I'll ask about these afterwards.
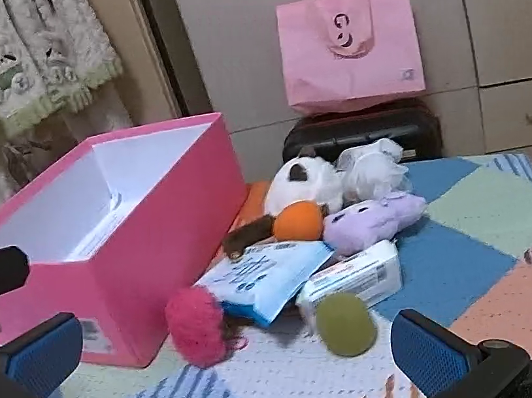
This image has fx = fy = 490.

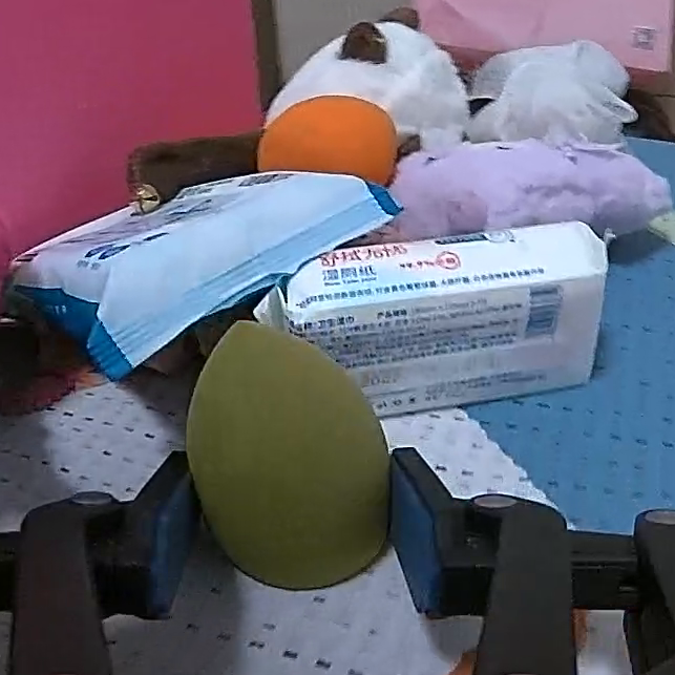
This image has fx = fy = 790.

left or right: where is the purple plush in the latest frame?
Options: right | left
right
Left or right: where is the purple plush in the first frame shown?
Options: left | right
right
